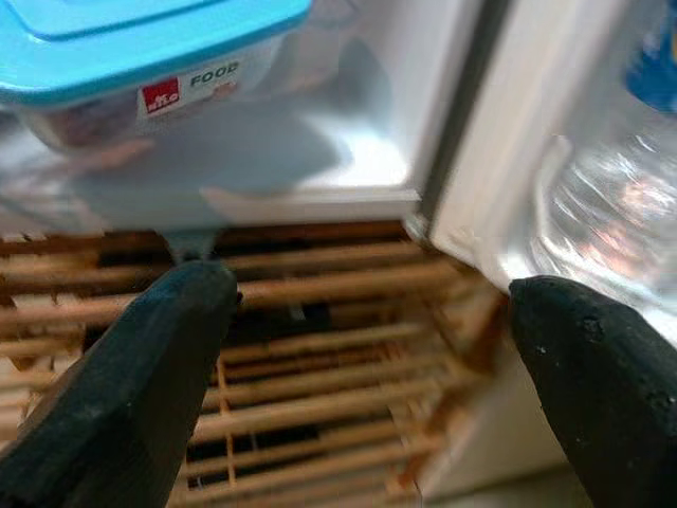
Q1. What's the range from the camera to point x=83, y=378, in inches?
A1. 2.3 in

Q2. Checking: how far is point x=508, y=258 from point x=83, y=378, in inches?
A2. 8.5 in

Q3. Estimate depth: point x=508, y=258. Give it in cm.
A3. 23.3 cm

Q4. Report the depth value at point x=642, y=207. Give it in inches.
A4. 7.4 in

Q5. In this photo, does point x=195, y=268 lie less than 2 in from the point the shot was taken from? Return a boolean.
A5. False

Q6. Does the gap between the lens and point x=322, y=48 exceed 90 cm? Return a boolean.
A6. False

